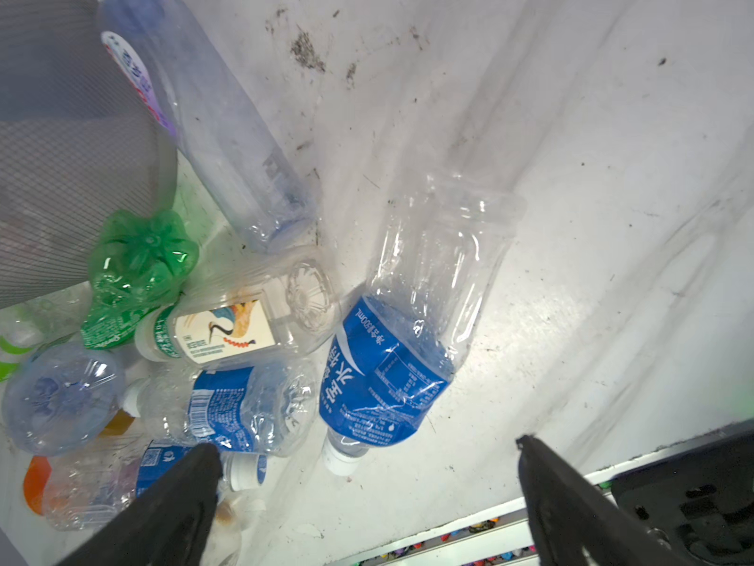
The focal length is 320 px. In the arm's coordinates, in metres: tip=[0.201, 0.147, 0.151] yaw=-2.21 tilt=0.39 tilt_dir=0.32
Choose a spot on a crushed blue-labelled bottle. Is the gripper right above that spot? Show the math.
Crushed blue-labelled bottle: pixel (403, 337)
Where the gripper would land: (423, 303)
Error right in the picture ~ -0.007 m
Error up in the picture ~ -0.010 m
Picture right, in the arm's axes = (cos(yaw), sin(yaw)) = (cos(-2.21), sin(-2.21)) = (-0.597, -0.803)
Picture up, in the arm's axes = (-sin(yaw), cos(yaw)) = (0.803, -0.597)
Move = error right * picture right + error up * picture up = -0.007 * (-0.597, -0.803) + (-0.010) * (0.803, -0.597) = (-0.004, 0.012) m
New position = tip + move = (0.201, 0.147) + (-0.004, 0.012) = (0.197, 0.159) m
Distance to move = sqrt((-0.004)**2 + 0.012**2) = 0.013 m
Lined up (within 0.02 m)? 0.013 < 0.02, so yes
